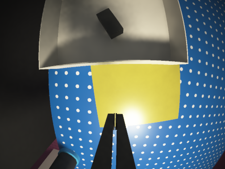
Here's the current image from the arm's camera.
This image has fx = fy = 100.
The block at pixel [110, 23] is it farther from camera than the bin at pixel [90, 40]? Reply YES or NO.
NO.
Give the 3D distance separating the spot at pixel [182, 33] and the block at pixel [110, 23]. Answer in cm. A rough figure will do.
16 cm
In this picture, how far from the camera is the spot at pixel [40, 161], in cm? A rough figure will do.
It's 127 cm away.
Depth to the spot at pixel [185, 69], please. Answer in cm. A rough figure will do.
24 cm or so.
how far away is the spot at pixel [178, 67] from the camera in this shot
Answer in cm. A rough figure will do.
Estimated at 24 cm.
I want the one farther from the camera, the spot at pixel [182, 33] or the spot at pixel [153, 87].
The spot at pixel [153, 87], it's more distant.
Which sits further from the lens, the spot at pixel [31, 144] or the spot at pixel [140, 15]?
The spot at pixel [31, 144] is the more distant one.
